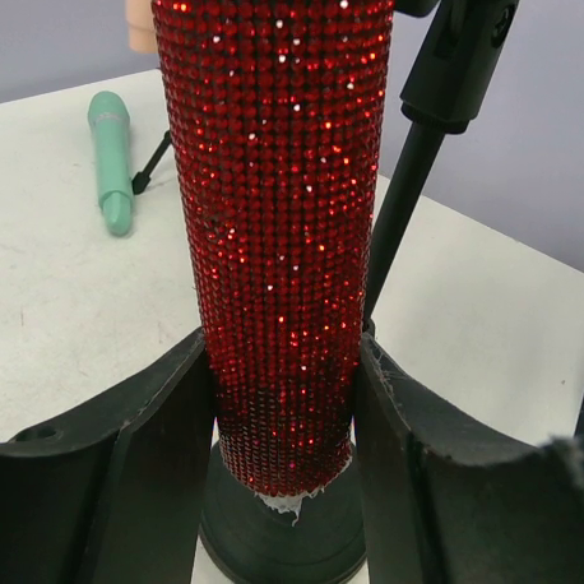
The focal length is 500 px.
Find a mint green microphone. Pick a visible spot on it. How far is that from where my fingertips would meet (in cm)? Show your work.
Where the fingertips would meet: pixel (284, 341), depth ≈ 14.9 cm
Mint green microphone: pixel (109, 119), depth ≈ 54.5 cm
Ahead = object depth - fingertip depth = 54.5 - 14.9 = 39.6 cm
Right of the fingertips ≈ -20.5 cm
Down from the fingertips ≈ -19.7 cm
Distance = sqrt(ahead^2 + right^2 + down^2) = sqrt(39.6^2 + (-20.5)^2 + (-19.7)^2) = 48.7 cm
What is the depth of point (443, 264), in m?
0.519
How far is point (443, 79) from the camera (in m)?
0.135
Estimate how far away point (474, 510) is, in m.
0.050
